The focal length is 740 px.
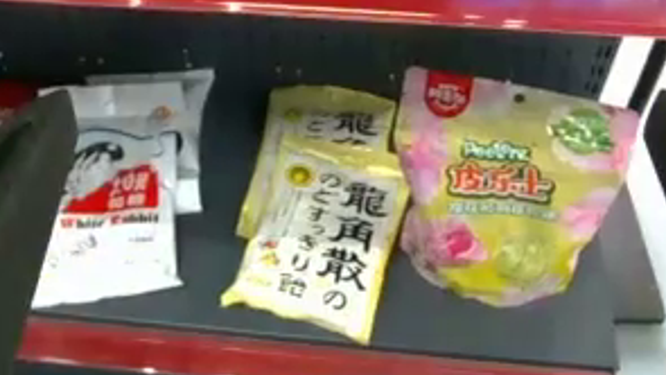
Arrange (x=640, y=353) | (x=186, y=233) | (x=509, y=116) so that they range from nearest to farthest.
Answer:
(x=509, y=116)
(x=186, y=233)
(x=640, y=353)

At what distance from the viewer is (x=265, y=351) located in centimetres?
64.9

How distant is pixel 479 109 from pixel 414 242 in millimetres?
158

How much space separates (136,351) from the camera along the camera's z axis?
2.181 ft

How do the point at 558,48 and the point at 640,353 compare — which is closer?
the point at 558,48

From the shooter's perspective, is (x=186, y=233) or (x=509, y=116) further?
(x=186, y=233)

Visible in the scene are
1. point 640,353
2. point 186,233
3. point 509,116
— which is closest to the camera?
point 509,116

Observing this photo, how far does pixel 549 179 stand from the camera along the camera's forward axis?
56.5cm

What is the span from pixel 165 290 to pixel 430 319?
0.234m

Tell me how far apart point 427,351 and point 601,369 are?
0.142 metres

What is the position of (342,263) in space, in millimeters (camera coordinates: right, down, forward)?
(9, 67, 663)

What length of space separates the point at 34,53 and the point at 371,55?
37.1cm

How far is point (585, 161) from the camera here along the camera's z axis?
0.546m

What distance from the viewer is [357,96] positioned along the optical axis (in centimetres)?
78.4

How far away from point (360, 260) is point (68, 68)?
40.7 cm

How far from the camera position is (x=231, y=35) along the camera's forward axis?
0.764 m

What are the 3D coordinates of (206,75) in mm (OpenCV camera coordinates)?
(-134, -119, 788)

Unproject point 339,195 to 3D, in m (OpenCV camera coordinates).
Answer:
(0.007, 0.008, 0.705)

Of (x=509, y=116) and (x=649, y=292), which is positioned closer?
(x=509, y=116)

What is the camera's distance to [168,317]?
25.66 inches

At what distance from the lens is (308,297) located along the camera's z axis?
64.6 centimetres

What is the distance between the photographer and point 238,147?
76.9cm

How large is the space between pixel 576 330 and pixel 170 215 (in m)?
0.372
